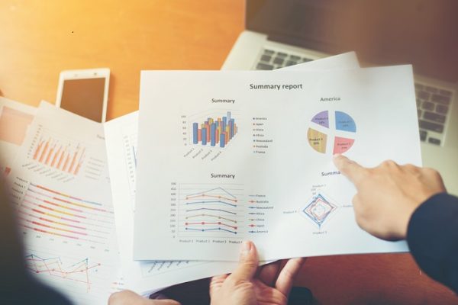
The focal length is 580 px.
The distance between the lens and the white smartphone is 77 centimeters.
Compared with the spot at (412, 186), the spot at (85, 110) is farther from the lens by 15 centimeters.
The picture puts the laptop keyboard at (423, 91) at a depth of 74 centimeters.
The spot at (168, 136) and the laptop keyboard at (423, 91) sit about 33 centimeters from each other.
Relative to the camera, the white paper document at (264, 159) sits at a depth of 66 centimeters.
